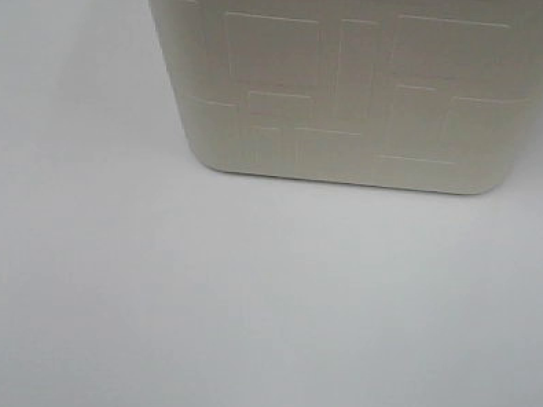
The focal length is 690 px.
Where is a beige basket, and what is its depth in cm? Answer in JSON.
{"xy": [373, 81], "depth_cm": 37.2}
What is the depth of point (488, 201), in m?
0.461
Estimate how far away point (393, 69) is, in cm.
36.3
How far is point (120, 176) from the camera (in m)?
0.456
